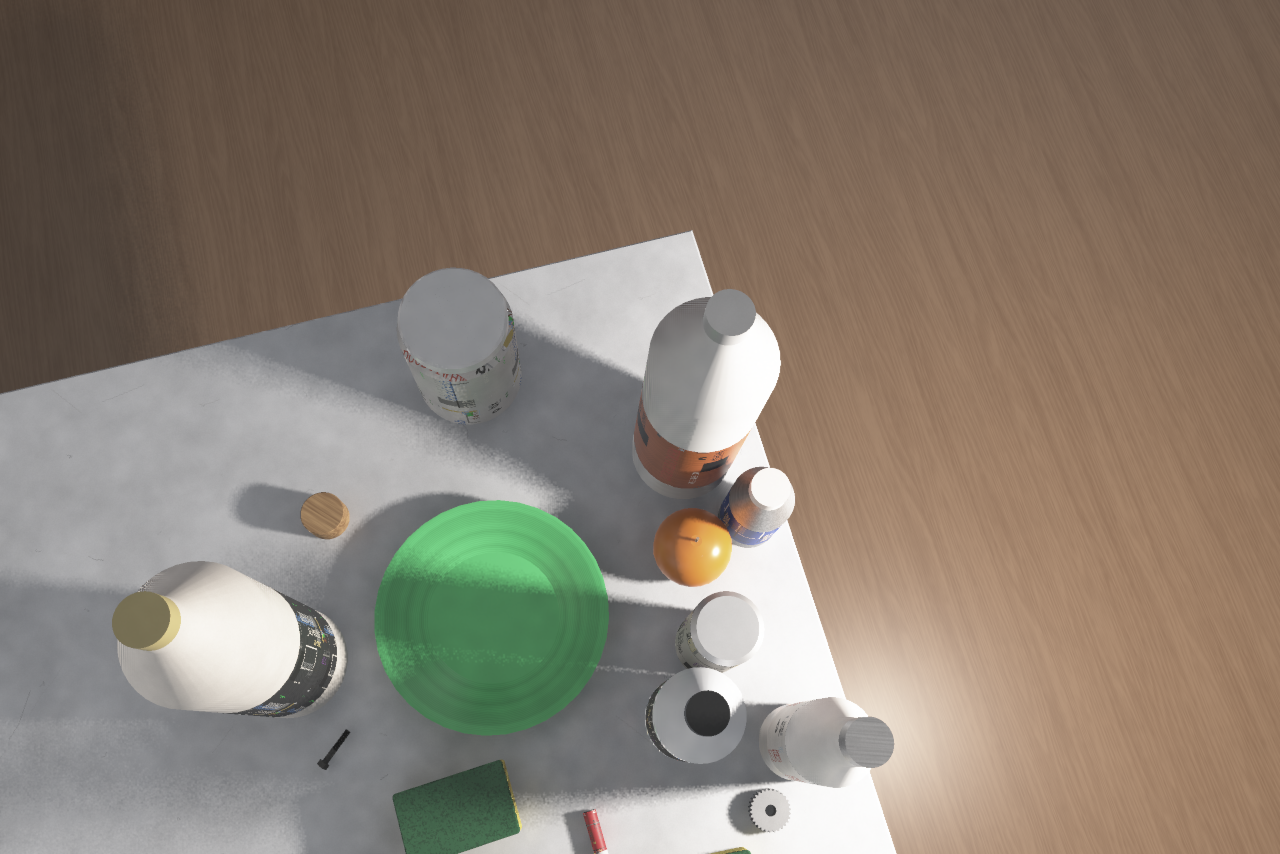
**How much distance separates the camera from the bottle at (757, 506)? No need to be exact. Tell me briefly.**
Looking through the camera, the bottle at (757, 506) is about 32 inches away.

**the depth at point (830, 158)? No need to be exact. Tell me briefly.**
In this image, the depth of point (830, 158) is roughly 68 inches.

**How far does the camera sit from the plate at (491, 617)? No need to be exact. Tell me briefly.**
The plate at (491, 617) appears at a camera distance of 34 inches.

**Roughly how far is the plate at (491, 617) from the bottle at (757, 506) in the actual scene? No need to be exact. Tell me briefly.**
Going straight from the plate at (491, 617) to the bottle at (757, 506) covers 10 inches.

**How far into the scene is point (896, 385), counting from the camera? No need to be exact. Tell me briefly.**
The z-distance from the camera to point (896, 385) is 64 inches.

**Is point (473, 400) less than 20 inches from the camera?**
no

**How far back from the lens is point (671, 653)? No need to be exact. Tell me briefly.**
The camera sees point (671, 653) at a depth of 35 inches.

